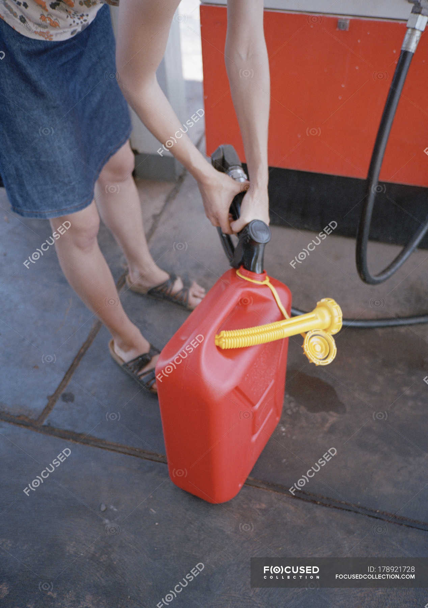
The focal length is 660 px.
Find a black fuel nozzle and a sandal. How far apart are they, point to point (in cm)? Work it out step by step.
Black fuel nozzle: at (252, 229), depth ≈ 111.7 cm
Sandal: at (165, 290), depth ≈ 175.9 cm
Gap across the image ≈ 21.4 cm
Depth gap = 175.9 − 111.7 = 64.2 cm
Total distance = √(gap across the image² + depth gap²) = √(21.4² + 64.2²) = 67.7 cm
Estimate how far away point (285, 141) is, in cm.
167.5
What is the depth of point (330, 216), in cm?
191.3
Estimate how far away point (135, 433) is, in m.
1.493
